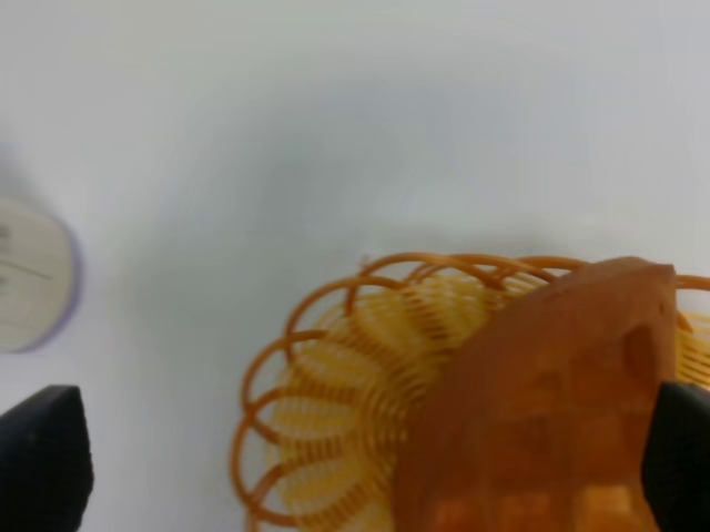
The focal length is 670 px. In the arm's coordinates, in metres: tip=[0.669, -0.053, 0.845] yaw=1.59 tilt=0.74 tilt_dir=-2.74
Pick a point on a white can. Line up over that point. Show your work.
White can: pixel (33, 277)
Where the gripper would land: (447, 450)
Gap right in the image ≈ -0.181 m
Gap up in the image ≈ 0.073 m
Image right, in the arm's axes = (cos(yaw), sin(yaw)) = (cos(1.59), sin(1.59)) = (-0.019, 1.000)
Image up, in the arm's axes = (-sin(yaw), cos(yaw)) = (-1.000, -0.019)
Move = gap right * image right + gap up * image up = -0.181 * (-0.019, 1.000) + 0.073 * (-1.000, -0.019) = (-0.070, -0.182) m
Goal = tip + move = (0.669, -0.053) + (-0.070, -0.182) = (0.599, -0.235) m
Distance to move = sqrt((-0.070)^2 + (-0.182)^2) = 0.195 m
Lined up to begin with (within 0.02 m)? 0.195 >= 0.02, so no
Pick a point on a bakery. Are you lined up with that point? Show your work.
Bakery: pixel (543, 410)
Where the gripper would land: (447, 450)
Gap right in the image ≈ 0.024 m
Gap up in the image ≈ 0.010 m
Image right, in the arm's axes = (cos(yaw), sin(yaw)) = (cos(1.59), sin(1.59)) = (-0.019, 1.000)
Image up, in the arm's axes = (-sin(yaw), cos(yaw)) = (-1.000, -0.019)
Move = gap right * image right + gap up * image up = 0.024 * (-0.019, 1.000) + 0.010 * (-1.000, -0.019) = (-0.010, 0.024) m
Goal = tip + move = (0.669, -0.053) + (-0.010, 0.024) = (0.659, -0.029) m
Distance to move = sqrt((-0.010)^2 + 0.024^2) = 0.026 m
Lined up (within 0.02 m)? 0.026 >= 0.02, so no
